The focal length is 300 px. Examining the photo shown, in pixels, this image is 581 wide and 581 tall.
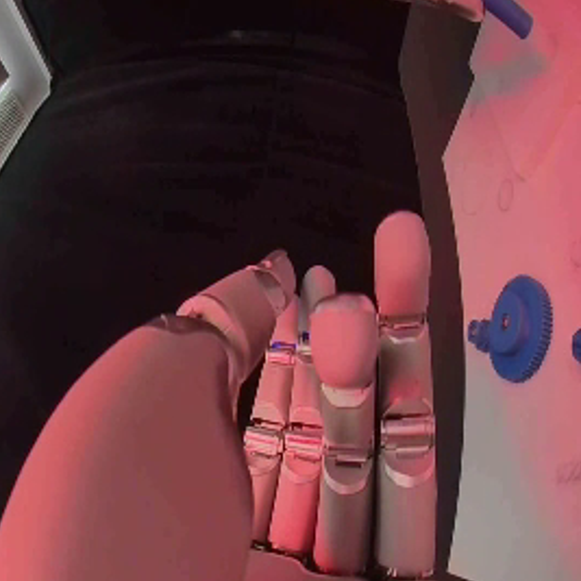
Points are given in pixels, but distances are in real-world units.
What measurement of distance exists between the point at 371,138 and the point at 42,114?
1.631 meters

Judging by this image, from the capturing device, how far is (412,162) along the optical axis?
3.253ft

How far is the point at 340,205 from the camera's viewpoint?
2.968 feet

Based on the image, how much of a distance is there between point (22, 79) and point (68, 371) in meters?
1.559

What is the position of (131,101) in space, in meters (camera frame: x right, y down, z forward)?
(-0.644, -0.715, 1.121)

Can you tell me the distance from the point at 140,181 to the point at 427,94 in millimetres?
881

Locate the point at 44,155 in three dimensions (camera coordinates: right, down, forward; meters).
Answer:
(-1.076, -0.583, 1.031)

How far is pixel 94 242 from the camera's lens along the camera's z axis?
83.4 centimetres

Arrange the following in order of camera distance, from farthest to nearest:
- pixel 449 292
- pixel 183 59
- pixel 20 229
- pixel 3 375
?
pixel 183 59
pixel 20 229
pixel 3 375
pixel 449 292

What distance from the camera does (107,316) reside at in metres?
0.738

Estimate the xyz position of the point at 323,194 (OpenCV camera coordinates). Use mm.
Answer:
(104, -234, 916)

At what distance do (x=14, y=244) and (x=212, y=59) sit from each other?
3.510 feet

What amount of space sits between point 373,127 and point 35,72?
181.9 cm

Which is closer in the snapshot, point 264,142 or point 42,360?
point 42,360

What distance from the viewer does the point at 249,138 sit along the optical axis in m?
1.002

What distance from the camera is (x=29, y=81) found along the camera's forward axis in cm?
116.1

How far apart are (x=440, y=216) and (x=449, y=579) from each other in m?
0.307

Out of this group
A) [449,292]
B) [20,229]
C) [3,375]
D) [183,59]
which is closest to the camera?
[449,292]

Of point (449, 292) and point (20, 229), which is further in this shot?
point (20, 229)

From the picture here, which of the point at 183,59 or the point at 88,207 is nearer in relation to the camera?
the point at 88,207

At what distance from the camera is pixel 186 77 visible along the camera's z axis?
1.164 metres

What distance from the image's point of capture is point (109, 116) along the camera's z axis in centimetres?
109.0

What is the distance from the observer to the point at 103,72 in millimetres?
1251
